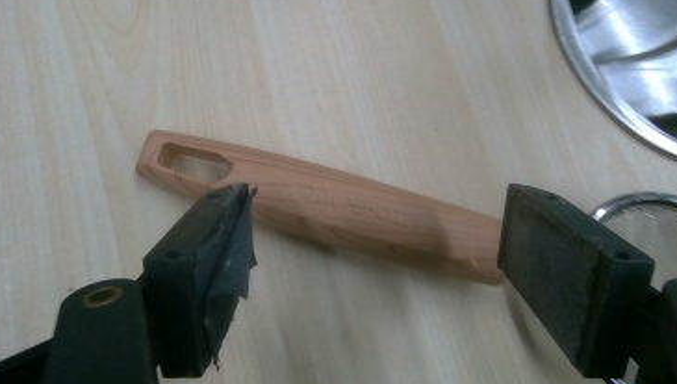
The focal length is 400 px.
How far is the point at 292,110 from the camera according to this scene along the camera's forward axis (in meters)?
0.143

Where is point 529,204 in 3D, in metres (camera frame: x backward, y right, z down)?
(-0.086, 0.041, 0.003)

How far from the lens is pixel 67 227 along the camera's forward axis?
118 mm

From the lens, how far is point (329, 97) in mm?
147

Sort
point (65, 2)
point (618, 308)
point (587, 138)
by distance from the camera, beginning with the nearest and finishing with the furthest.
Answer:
point (618, 308) → point (65, 2) → point (587, 138)

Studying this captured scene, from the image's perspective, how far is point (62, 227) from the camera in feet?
0.386

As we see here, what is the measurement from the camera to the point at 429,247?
0.125 m

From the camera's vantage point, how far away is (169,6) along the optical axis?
14.1cm

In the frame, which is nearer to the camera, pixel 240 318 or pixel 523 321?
pixel 240 318

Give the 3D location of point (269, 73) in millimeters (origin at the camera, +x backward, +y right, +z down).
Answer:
(-144, -25, -43)

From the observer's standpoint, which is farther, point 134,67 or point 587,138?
point 587,138

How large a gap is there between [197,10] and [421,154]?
0.318 ft

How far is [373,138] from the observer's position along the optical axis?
0.484 feet

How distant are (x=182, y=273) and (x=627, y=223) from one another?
0.574ft

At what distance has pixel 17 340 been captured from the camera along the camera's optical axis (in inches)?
4.33

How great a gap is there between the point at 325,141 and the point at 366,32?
50mm

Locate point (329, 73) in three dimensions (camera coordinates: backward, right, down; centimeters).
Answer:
(-14.9, -0.3, -4.4)

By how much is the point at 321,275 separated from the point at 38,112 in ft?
0.334

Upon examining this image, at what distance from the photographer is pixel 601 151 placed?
17.1cm

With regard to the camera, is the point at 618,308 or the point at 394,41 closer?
the point at 618,308

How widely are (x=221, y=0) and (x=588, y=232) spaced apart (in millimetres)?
139

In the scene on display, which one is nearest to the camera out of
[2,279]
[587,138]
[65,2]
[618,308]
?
[618,308]

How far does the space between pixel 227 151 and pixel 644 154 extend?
177 millimetres
